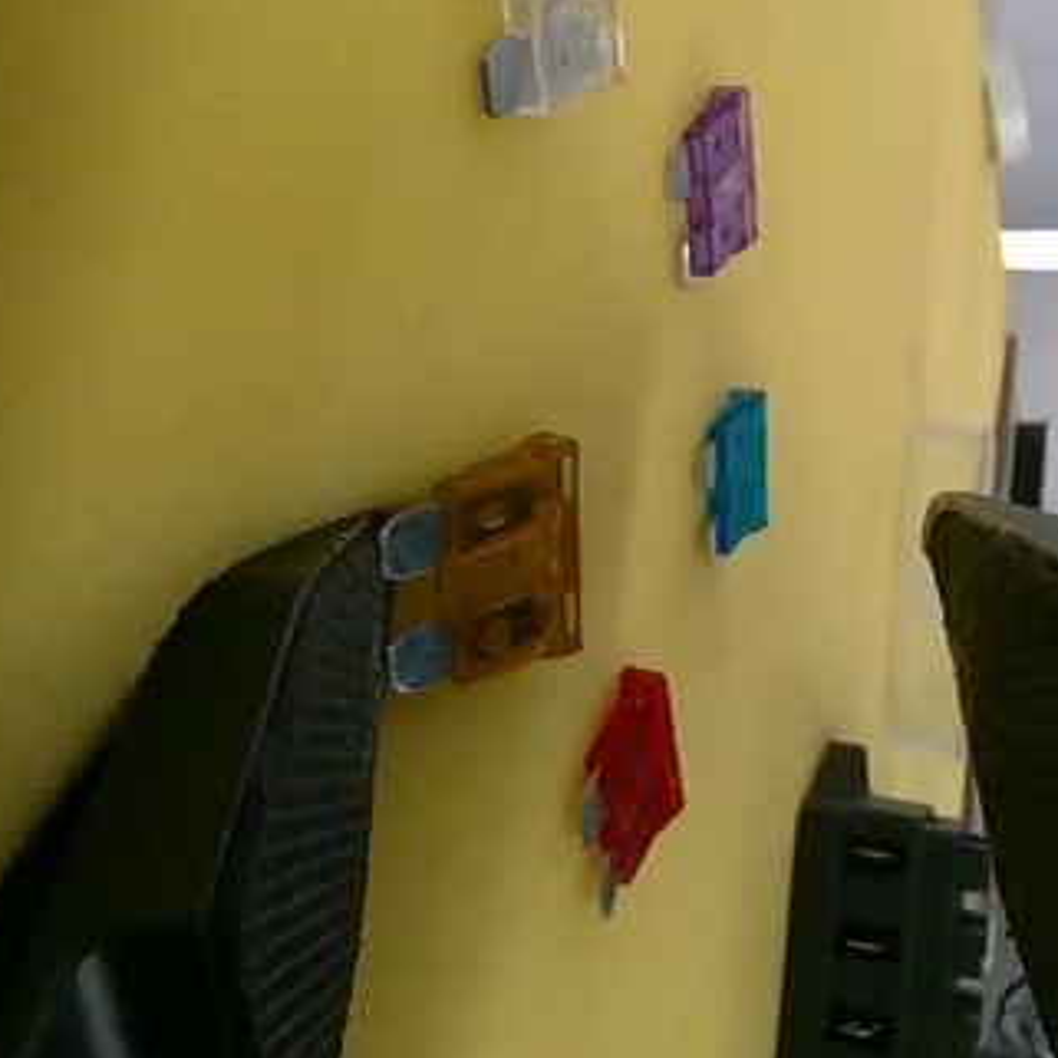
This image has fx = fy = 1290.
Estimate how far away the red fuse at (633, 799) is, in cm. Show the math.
Real size ≈ 2.2 cm
Edge pixels: (625, 886), (646, 669)
Size in the image = sqrt((646 - 625)^2 + (886 - 669)^2) = 218 px
Distance = focal length * real size / size in the image = 1290 * 2.2 / 218 = 13.0 cm
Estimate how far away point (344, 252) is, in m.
0.086
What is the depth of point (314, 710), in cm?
7.0
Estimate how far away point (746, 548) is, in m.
0.184
